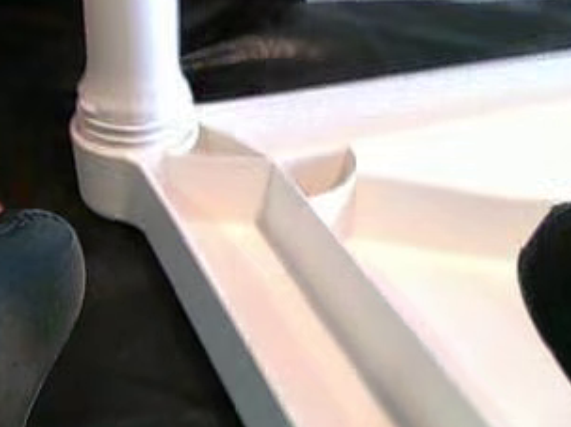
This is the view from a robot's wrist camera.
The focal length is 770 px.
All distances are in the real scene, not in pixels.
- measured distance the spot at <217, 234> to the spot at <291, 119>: 2.8 inches
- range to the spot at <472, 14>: 24.3 inches
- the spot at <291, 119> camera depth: 14.0 inches
